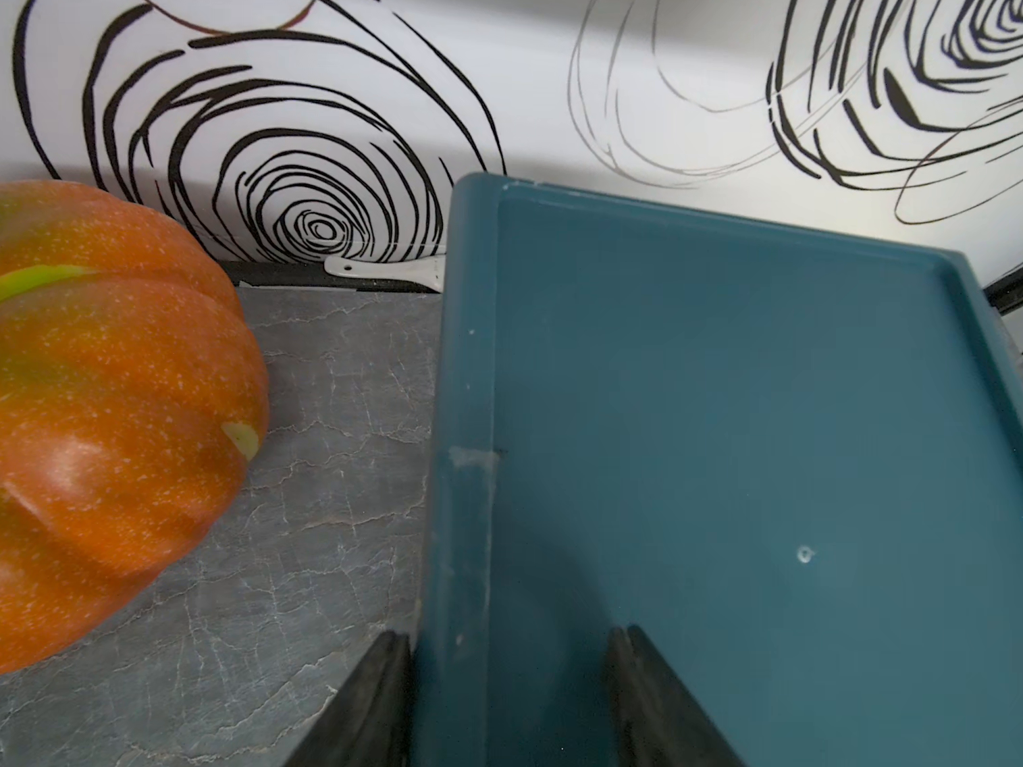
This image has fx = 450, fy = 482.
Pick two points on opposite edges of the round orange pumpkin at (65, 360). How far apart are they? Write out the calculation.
Physical size ≈ 20.4 cm
Edge pixels: (65, 183), (65, 646)
Size in pixels = 646 - 183 = 463 px
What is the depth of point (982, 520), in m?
0.133
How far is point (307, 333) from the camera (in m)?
0.348
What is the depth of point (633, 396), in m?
0.125
